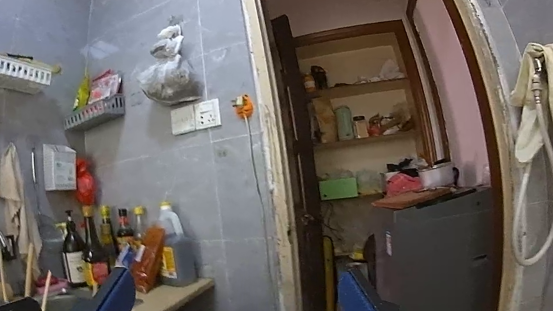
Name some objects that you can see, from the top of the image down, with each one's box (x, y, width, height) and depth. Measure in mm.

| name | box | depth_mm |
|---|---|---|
| white plastic basket | [64, 94, 61, 37] | 945 |
| wooden cutting board | [372, 187, 81, 23] | 1097 |
| large plastic jug | [158, 201, 39, 85] | 837 |
| orange plastic packet | [130, 225, 35, 68] | 820 |

